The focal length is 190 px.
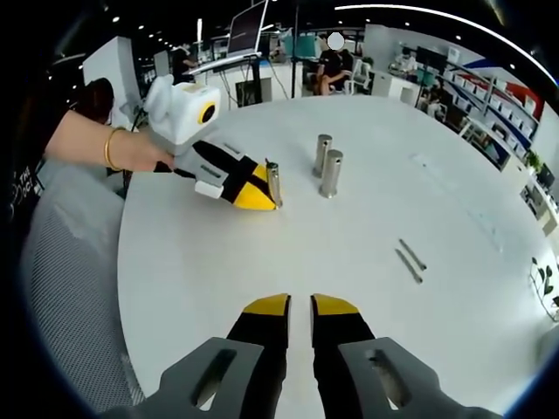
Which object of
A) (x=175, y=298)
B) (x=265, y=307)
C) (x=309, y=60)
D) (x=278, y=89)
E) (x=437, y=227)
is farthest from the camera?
(x=278, y=89)

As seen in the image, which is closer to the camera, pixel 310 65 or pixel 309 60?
pixel 309 60

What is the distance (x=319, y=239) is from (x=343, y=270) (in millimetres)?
45

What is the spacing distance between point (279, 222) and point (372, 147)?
0.27 m

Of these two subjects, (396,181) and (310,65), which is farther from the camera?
(310,65)

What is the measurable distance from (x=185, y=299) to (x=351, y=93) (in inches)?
106.35

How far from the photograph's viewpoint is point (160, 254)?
18.6 centimetres

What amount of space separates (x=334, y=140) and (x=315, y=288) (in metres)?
0.30

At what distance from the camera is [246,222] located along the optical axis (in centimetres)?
22.1

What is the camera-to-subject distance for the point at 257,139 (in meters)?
0.35

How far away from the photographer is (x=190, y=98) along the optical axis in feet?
0.40

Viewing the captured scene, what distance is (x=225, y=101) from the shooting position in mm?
1612

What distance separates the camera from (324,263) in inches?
7.38

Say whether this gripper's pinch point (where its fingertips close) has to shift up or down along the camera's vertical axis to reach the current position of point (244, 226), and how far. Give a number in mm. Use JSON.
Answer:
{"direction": "up", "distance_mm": 46}

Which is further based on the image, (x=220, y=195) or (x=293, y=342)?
(x=220, y=195)

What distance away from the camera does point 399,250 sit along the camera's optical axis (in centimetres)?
19.4

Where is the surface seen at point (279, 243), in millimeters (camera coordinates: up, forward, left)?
(-33, 202, 13)

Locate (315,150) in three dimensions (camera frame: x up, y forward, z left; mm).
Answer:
(116, 326, -45)

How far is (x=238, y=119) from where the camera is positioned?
43.6 centimetres

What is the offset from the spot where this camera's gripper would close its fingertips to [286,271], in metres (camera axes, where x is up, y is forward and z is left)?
(0.004, 0.056, 0.008)

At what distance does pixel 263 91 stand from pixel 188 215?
7.063 ft

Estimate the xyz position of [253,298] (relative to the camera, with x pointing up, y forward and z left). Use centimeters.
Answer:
(-8.2, 16.2, 3.6)

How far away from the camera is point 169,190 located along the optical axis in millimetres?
259

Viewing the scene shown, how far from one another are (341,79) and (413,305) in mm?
2406

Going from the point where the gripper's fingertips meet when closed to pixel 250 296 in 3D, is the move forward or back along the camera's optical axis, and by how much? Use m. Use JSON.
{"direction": "forward", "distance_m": 0.038}

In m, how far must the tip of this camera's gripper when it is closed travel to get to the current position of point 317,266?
0.06

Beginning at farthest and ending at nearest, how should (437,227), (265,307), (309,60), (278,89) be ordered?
(278,89)
(309,60)
(437,227)
(265,307)
